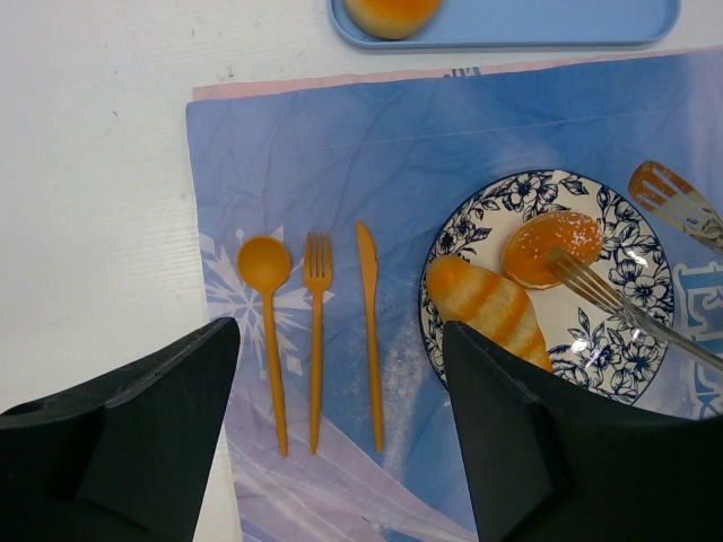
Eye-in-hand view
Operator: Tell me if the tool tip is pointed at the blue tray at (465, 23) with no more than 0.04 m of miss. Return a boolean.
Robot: false
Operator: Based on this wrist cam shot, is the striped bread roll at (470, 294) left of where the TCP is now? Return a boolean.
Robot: false
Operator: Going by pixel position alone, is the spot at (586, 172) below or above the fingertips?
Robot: In the photo, the spot at (586, 172) is above the fingertips.
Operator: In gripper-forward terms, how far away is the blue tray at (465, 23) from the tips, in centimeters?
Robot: About 32.1 cm, forward only.
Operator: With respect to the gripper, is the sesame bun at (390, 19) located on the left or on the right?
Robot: Confirmed: right.
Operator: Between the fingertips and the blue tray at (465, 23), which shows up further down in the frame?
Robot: In the frame, the fingertips appear further down.
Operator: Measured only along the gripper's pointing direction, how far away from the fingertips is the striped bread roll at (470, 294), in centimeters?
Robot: 11.3 cm along the approach axis.
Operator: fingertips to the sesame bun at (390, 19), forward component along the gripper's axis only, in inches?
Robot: 11.3 in from the fingertips.
